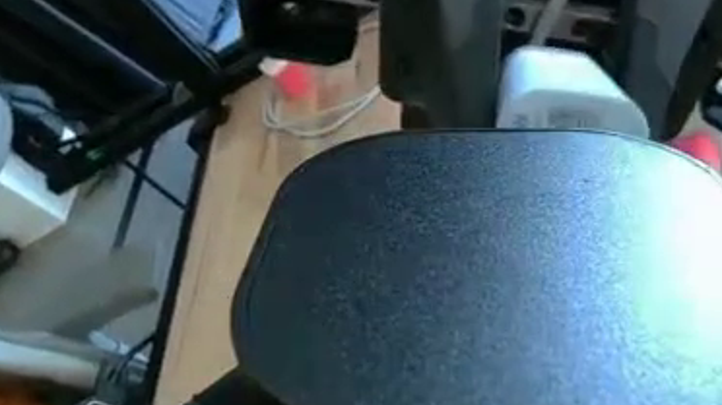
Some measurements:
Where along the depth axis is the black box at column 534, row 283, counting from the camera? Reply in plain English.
I'd say 6.9 cm.
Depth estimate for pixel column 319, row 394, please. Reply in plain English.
Estimated at 6.1 cm.
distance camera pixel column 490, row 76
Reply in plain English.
About 14.0 cm.
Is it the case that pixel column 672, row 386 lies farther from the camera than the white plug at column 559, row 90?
No.
